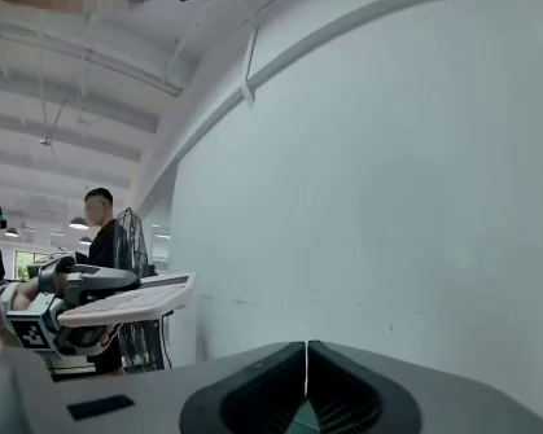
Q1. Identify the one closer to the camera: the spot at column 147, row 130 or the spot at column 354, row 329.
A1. spot at column 354, row 329

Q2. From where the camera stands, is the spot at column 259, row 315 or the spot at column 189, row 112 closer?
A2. spot at column 259, row 315

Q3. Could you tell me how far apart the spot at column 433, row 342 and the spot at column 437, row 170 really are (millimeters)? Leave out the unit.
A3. 400

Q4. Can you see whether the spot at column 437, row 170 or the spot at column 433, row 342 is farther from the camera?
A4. spot at column 437, row 170

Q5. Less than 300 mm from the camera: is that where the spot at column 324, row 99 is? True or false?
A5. False

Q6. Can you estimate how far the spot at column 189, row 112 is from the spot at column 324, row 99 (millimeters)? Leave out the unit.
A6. 1646

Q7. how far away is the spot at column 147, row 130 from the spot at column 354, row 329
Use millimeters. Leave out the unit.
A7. 4261

